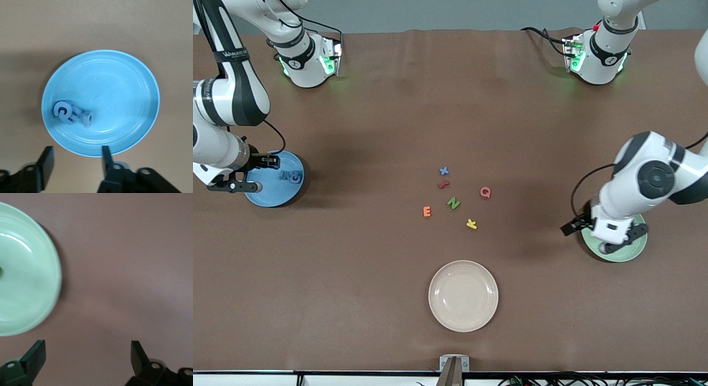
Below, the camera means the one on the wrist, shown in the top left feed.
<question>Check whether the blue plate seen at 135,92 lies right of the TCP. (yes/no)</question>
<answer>Yes</answer>
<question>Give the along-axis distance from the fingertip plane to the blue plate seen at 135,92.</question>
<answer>4.1 inches in the pointing direction.</answer>
